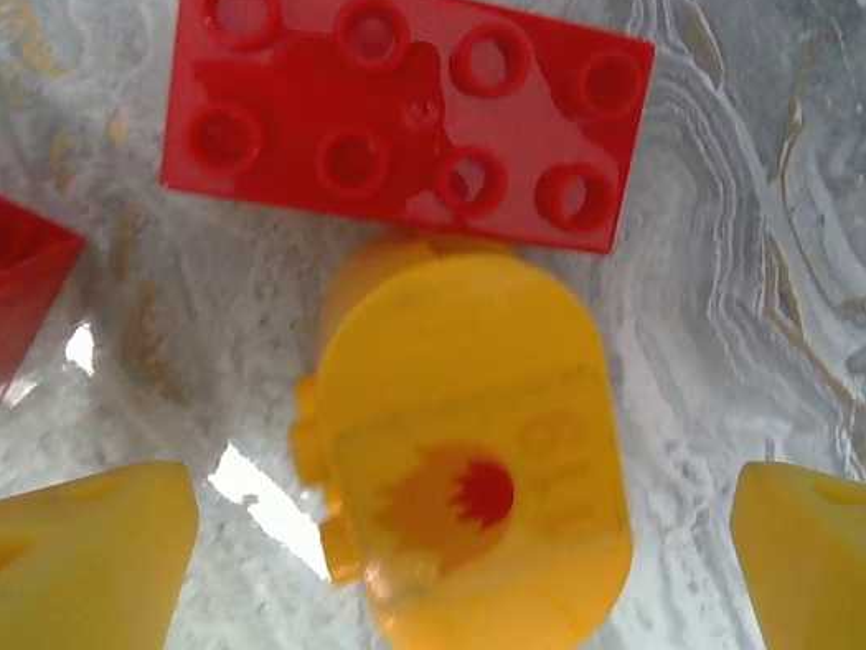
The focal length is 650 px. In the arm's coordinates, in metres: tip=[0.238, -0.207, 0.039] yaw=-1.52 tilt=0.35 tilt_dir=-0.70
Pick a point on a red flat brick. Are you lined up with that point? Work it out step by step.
Red flat brick: pixel (404, 98)
Where the gripper would land: (462, 498)
Error right in the picture ≈ -0.007 m
Error up in the picture ≈ 0.056 m
Picture right, in the arm's axes = (cos(yaw), sin(yaw)) = (cos(-1.52), sin(-1.52)) = (0.051, -0.999)
Picture up, in the arm's axes = (-sin(yaw), cos(yaw)) = (0.999, 0.051)
Move = error right * picture right + error up * picture up = -0.007 * (0.051, -0.999) + 0.056 * (0.999, 0.051) = (0.056, 0.010) m
Goal = tip + move = (0.238, -0.207) + (0.056, 0.010) = (0.294, -0.197) m
Distance to move = sqrt(0.056^2 + 0.010^2) = 0.057 m
Lined up (within 0.02 m)? 0.057 >= 0.02, so no
